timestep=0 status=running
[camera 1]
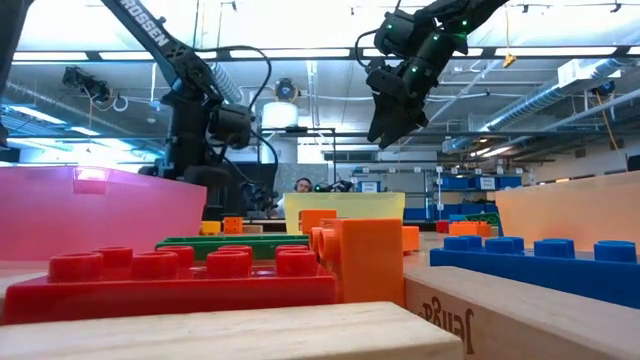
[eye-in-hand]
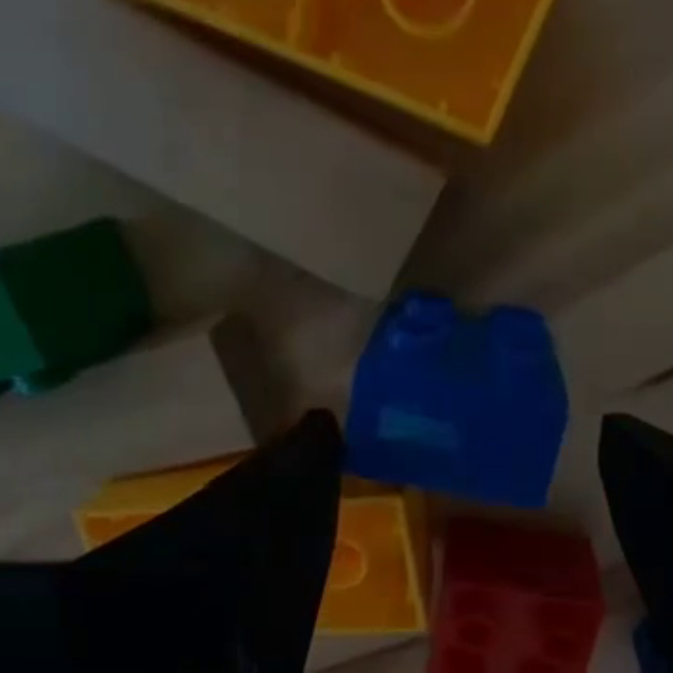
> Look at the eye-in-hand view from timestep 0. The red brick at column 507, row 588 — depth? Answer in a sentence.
It's about 0.118 m away.
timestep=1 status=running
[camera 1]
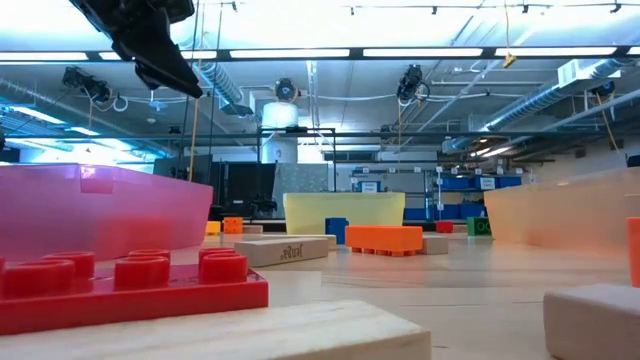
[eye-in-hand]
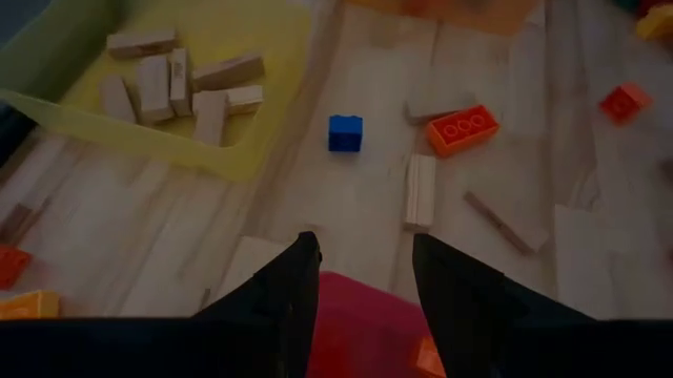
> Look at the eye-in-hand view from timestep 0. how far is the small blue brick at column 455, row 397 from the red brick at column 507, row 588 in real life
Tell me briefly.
Around 0.051 m.
